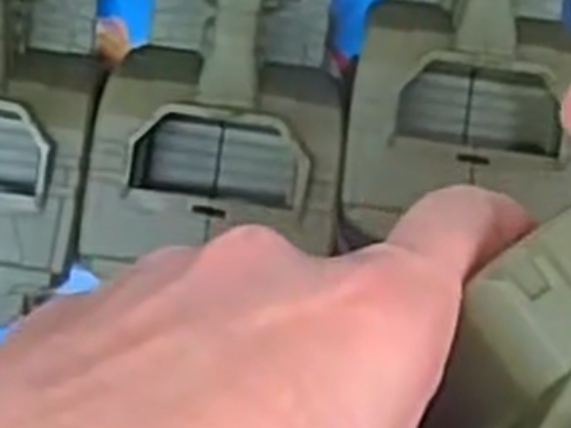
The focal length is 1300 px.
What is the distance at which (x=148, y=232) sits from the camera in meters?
0.404

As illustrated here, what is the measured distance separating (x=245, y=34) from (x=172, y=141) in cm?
4.8

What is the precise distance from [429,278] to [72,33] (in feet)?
0.867

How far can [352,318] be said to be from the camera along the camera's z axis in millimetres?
191

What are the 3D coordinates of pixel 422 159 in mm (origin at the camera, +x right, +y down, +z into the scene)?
(43, -17, 404)

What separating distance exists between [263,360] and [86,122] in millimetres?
241

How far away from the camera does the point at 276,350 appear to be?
7.14 inches

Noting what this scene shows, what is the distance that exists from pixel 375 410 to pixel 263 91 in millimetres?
244

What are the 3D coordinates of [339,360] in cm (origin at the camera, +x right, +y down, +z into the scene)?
(0.8, 2.1, 18.5)

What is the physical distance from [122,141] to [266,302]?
220 mm

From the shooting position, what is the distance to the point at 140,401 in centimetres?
17.1

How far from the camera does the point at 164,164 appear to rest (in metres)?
0.430

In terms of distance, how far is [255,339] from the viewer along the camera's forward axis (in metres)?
0.183

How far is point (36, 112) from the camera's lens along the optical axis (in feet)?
1.325

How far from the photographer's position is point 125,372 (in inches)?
6.90

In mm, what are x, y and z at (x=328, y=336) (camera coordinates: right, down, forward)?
(6, 17, 187)

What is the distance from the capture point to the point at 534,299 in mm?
207

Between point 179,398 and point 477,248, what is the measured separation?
0.065 m
